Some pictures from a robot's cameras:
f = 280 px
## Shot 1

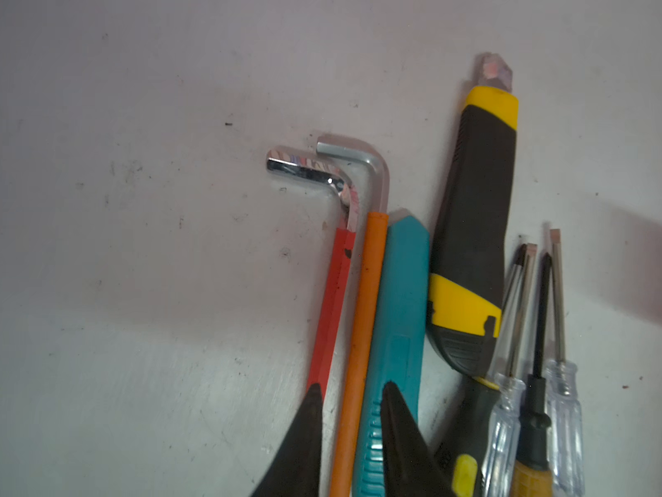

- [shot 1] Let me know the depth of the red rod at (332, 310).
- About 0.14 m.
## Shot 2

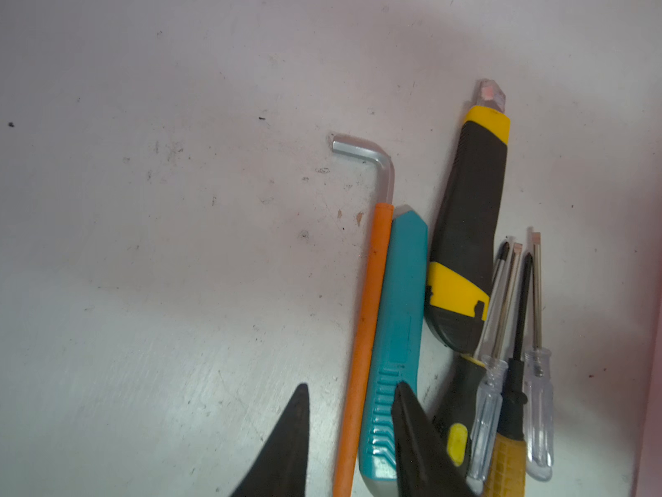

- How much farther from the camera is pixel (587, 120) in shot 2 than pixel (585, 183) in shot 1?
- 0.03 m.
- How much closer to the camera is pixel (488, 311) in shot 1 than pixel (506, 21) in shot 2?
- 0.05 m.
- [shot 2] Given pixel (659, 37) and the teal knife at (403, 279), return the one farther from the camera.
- Pixel (659, 37).
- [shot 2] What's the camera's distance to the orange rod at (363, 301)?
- About 0.16 m.
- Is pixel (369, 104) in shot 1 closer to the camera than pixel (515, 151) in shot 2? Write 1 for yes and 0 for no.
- 1
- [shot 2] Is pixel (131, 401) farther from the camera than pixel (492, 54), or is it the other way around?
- Pixel (492, 54).
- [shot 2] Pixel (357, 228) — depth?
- About 0.17 m.
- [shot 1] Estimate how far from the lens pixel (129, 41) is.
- About 0.14 m.
